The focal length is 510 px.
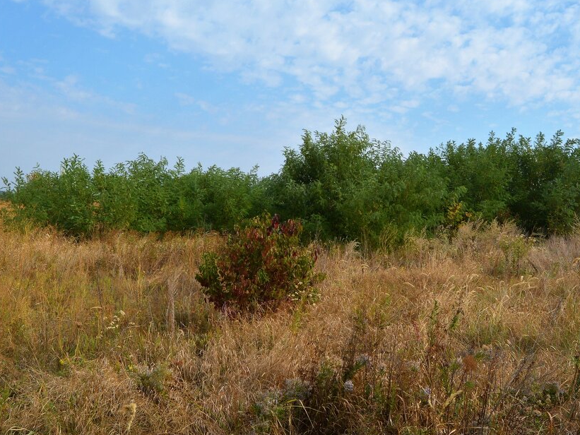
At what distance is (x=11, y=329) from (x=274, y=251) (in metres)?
2.41

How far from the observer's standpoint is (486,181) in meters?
12.7

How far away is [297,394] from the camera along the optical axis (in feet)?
10.00

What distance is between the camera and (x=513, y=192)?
14.1 m

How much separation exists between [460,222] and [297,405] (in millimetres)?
9430

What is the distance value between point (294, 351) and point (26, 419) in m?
1.72

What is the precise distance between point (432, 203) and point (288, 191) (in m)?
2.82

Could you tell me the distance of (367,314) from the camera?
13.0 feet

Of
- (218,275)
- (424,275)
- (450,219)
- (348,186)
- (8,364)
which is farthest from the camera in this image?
(450,219)

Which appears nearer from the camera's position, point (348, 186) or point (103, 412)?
point (103, 412)

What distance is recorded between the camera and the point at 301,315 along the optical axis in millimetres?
4674

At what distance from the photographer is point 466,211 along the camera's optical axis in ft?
39.3

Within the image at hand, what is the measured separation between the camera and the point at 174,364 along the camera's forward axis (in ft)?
12.1

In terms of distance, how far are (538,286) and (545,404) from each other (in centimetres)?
361

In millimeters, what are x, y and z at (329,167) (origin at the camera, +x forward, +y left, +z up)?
(9585, -748, 953)

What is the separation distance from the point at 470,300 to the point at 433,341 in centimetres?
242

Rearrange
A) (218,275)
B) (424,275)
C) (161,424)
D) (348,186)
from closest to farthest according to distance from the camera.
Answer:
(161,424)
(218,275)
(424,275)
(348,186)

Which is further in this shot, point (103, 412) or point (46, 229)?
point (46, 229)

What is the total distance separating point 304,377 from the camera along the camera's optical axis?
321cm

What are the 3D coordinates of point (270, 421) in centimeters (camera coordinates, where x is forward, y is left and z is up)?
(287, 11, -114)

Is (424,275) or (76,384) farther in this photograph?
(424,275)

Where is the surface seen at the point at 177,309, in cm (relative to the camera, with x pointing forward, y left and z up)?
(517, 113, -93)

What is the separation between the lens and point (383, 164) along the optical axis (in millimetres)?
10124
